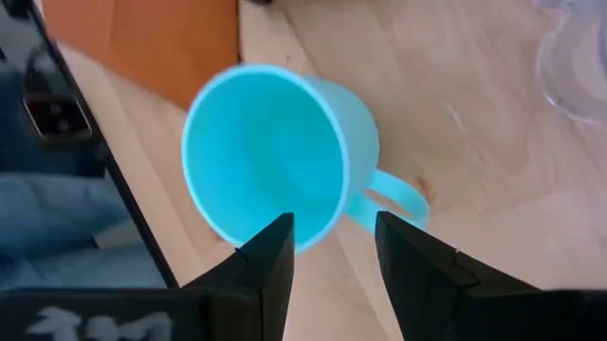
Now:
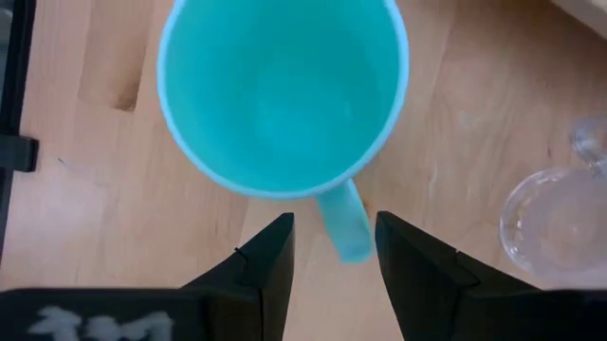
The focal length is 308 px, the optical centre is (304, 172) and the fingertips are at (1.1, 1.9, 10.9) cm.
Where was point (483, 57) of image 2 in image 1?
out of view
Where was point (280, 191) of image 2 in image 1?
[322, 228]
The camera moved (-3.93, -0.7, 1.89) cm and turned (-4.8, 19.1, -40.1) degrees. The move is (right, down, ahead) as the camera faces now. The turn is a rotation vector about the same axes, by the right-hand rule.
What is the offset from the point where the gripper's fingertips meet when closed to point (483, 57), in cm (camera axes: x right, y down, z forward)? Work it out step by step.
Same point in image 1: out of view, so can't triangulate
Depth: about 17.0 cm
Right of the camera: about 10.0 cm
Down from the camera: about -6.5 cm
Offset = (right, down, depth) - fingertips = (10.0, -6.5, 17.0) - (1.1, 1.9, 10.9) = (8.9, -8.4, 6.1) cm
Would the fingertips close on that exact spot? no
